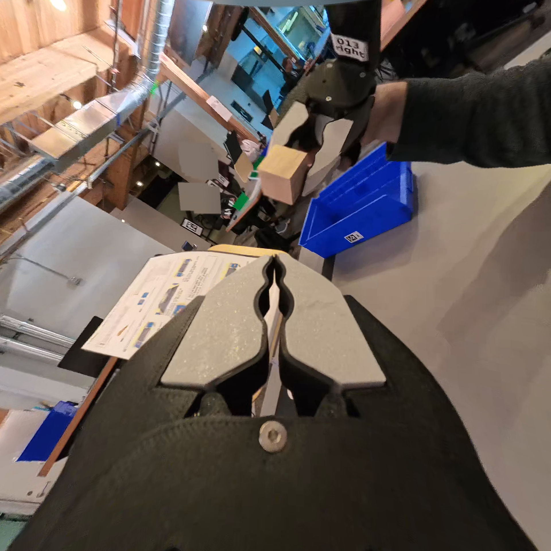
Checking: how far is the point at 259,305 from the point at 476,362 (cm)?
roughly 36.2 cm
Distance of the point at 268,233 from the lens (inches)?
Depth: 109.0 in.
